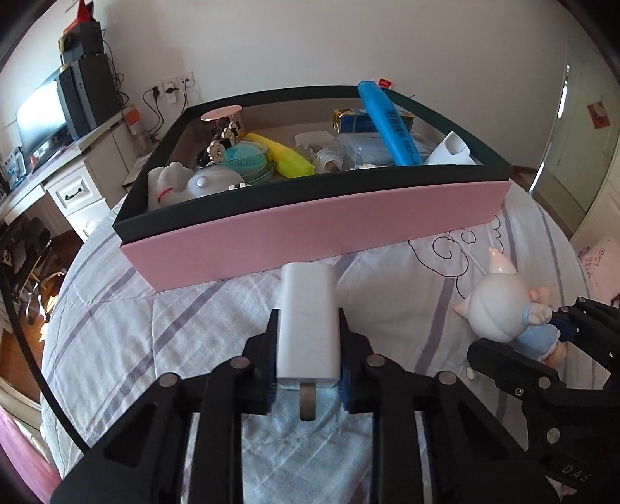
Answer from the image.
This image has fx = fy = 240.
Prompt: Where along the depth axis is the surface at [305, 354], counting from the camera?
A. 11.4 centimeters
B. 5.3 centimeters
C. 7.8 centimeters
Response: C

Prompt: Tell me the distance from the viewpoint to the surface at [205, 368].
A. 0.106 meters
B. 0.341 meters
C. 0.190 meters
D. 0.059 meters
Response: A

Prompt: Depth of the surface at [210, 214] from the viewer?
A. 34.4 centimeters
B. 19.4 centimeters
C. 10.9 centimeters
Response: C

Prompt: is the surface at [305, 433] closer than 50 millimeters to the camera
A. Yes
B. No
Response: B

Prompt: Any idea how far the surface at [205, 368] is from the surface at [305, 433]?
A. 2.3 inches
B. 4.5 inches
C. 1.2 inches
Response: A

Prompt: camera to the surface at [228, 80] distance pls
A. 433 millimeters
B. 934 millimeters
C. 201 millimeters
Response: B

